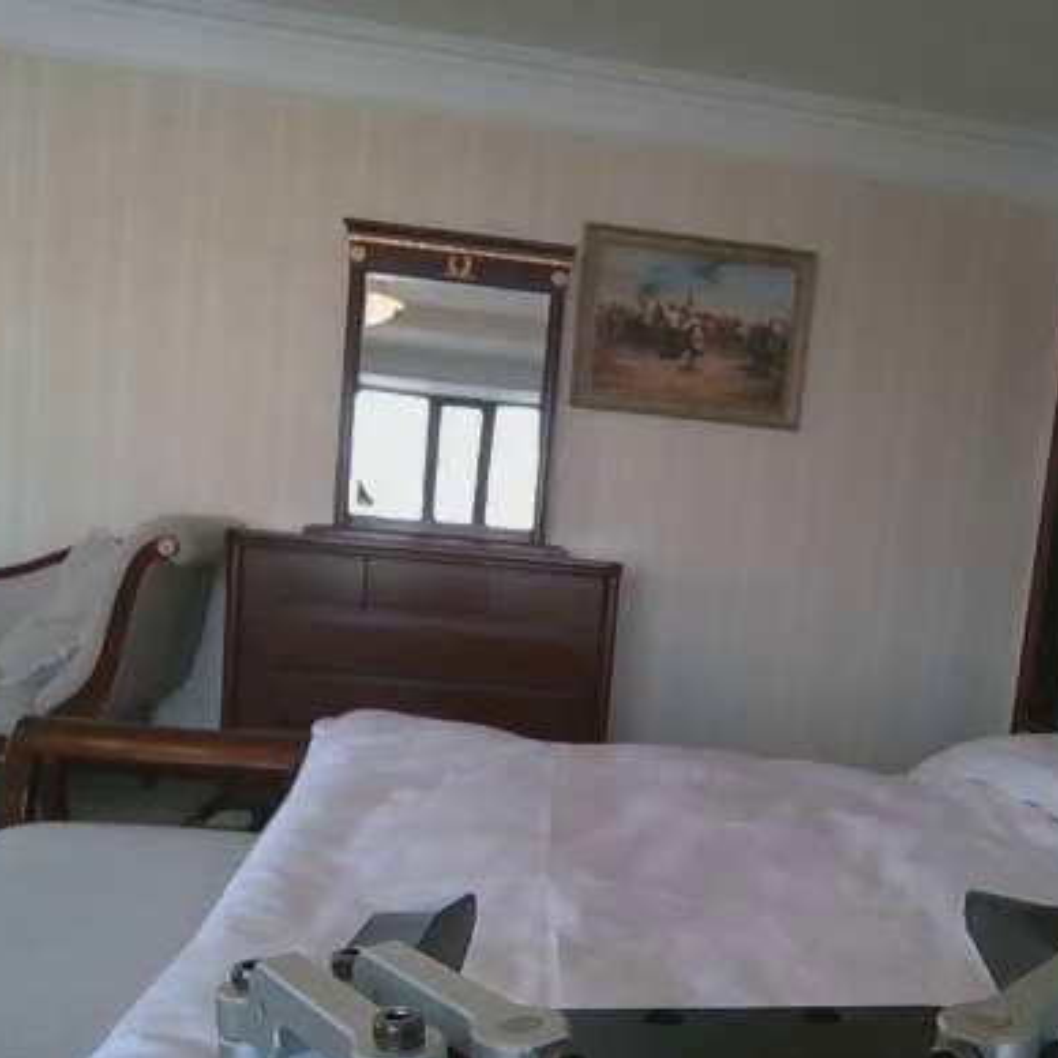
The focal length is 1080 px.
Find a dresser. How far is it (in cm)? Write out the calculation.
Position in the image: (347, 620)
Edge pixels: (226, 627), (611, 643)
Size in the image = √((611 − 226)² + (643 − 627)²) = 385 px
Actual size ≈ 111.0 cm
Distance = focal length × actual size / size in the image = 1080 × 111.0 / 385 = 311.4 cm
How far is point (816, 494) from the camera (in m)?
3.748
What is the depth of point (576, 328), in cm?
356.0
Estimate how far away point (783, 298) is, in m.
3.642
